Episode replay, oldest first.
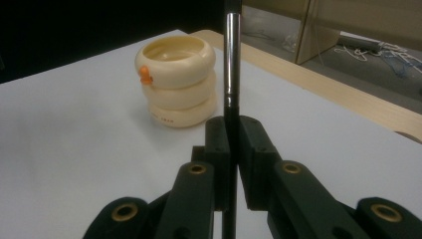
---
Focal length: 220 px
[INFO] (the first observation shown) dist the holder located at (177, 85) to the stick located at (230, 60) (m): 0.171
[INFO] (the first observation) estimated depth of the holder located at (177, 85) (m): 0.253
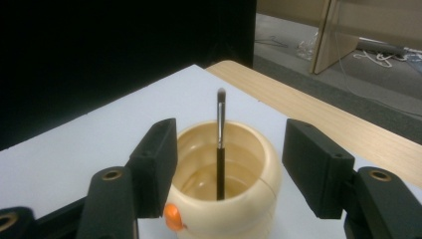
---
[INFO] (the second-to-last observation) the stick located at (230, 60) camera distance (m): 0.090
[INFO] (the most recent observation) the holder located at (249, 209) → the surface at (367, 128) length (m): 0.298
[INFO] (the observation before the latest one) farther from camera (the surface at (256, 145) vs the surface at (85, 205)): surface at (85, 205)
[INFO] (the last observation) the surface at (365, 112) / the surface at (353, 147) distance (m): 1.282
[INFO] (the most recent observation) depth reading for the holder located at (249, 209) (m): 0.146
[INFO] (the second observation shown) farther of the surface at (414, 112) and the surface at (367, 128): surface at (414, 112)
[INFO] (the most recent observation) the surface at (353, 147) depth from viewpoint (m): 0.313
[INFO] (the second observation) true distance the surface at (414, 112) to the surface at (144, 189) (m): 1.748
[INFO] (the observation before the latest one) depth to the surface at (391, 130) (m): 0.286
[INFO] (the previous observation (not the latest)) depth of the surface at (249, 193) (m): 0.079
